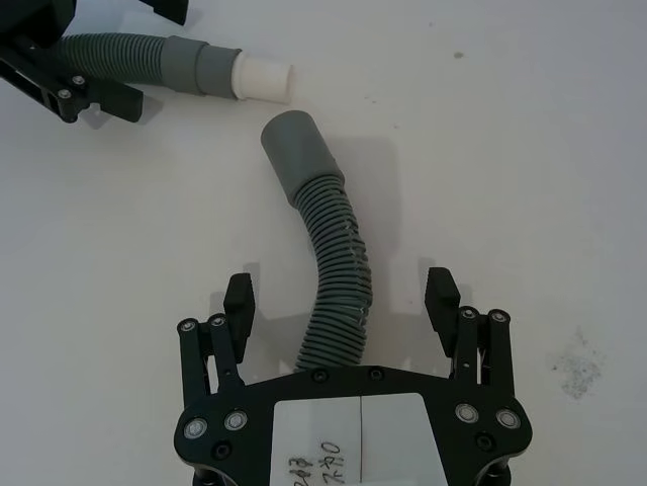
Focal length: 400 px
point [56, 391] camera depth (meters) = 0.16
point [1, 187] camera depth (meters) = 0.19
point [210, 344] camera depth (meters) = 0.15
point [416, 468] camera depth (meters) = 0.09
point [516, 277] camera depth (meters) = 0.16
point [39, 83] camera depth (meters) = 0.16
